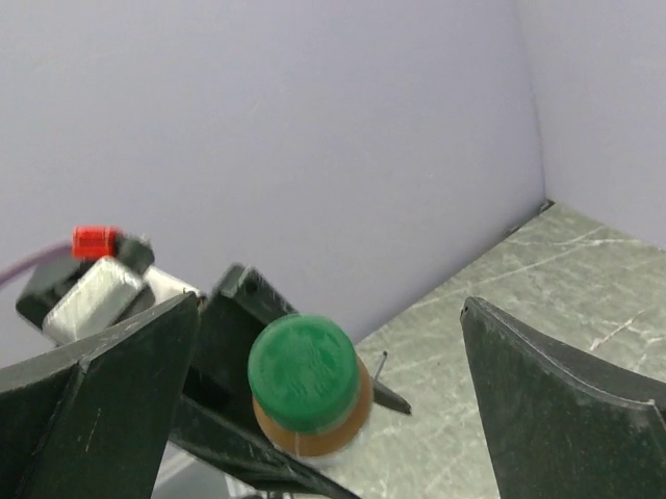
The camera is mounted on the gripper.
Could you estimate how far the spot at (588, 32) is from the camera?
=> about 63.2 cm
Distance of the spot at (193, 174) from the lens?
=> about 63.1 cm
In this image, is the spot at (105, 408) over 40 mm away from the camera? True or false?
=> true
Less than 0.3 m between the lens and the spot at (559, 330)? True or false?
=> false
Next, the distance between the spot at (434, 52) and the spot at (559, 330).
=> about 47.4 cm
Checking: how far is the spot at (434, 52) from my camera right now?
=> about 69.5 cm
